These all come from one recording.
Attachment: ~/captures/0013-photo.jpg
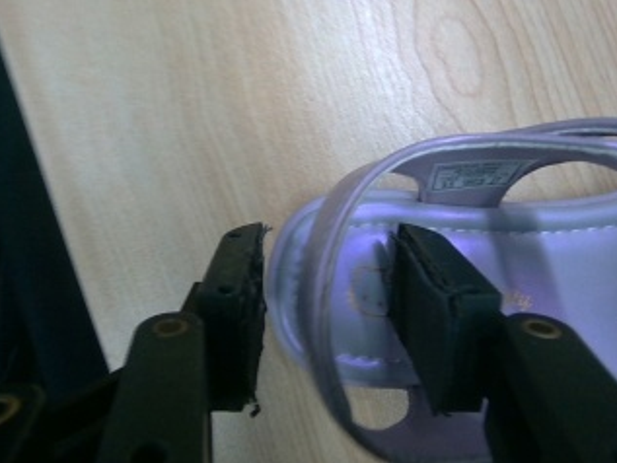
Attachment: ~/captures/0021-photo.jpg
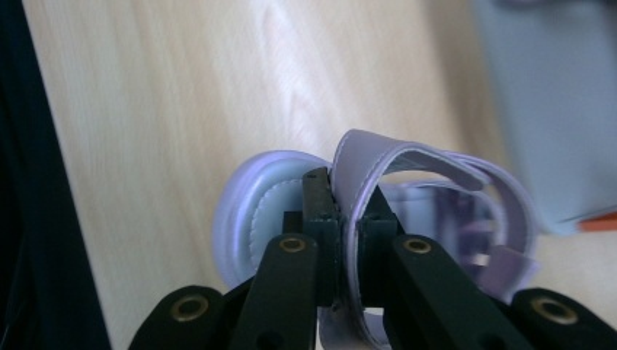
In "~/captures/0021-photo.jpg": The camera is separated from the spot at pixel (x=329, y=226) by eight centimetres.
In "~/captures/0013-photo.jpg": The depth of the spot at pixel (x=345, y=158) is thirteen centimetres.
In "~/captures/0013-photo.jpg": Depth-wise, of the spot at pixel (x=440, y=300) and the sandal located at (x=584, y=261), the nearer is the spot at pixel (x=440, y=300).
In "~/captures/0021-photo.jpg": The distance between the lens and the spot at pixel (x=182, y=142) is eighteen centimetres.
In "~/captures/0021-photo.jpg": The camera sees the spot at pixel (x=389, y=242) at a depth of eight centimetres.
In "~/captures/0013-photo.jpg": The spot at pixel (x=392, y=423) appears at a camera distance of eleven centimetres.
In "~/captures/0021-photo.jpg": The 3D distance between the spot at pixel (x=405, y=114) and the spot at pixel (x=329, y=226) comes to fifteen centimetres.
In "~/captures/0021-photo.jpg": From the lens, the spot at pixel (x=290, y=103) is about nineteen centimetres away.
